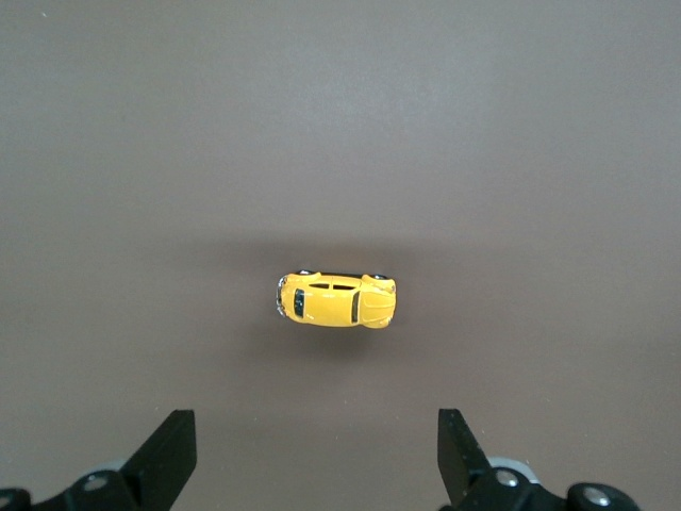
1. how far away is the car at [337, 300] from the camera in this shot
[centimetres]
Estimated at 36.0 cm.
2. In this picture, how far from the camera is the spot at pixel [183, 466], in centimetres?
Maybe 14.0 cm.
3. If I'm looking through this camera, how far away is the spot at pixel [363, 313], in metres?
Maybe 0.370 m.
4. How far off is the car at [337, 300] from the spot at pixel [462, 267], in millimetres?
Around 123 mm, point to point.
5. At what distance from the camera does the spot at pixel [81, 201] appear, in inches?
The spot at pixel [81, 201] sits about 14.9 in away.
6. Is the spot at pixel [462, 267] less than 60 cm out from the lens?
Yes.
